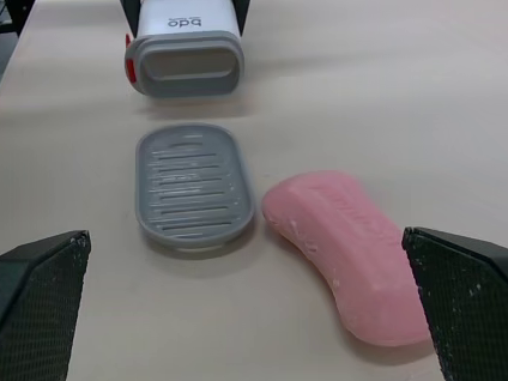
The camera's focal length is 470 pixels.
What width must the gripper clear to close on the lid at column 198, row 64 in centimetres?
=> 3.9 cm
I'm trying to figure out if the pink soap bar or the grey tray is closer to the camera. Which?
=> The pink soap bar
